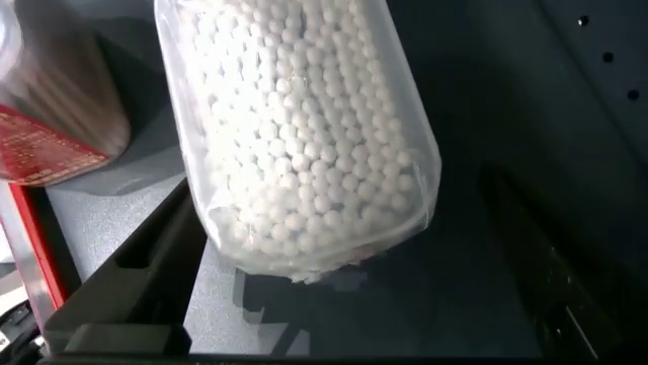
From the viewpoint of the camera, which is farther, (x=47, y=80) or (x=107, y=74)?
(x=107, y=74)

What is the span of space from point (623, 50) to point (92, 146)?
0.25 metres

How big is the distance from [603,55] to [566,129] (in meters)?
0.04

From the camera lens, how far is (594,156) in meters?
0.17

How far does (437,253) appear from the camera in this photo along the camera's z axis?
0.507 ft

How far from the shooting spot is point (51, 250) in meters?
0.15

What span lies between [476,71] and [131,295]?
0.590ft

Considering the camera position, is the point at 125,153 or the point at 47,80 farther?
the point at 125,153

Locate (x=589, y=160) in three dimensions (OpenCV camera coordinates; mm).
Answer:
(136, -11, 167)

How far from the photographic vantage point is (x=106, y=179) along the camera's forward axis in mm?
161

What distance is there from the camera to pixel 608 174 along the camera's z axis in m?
0.17

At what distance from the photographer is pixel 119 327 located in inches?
2.80

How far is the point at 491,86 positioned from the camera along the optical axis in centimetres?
17.2

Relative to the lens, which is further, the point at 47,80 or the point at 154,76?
the point at 154,76

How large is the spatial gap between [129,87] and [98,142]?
42 millimetres

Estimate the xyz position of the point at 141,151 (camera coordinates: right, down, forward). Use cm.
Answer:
(-8.9, -1.5, 16.5)

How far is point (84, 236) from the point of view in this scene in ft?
0.51

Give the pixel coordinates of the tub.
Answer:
(303,142)
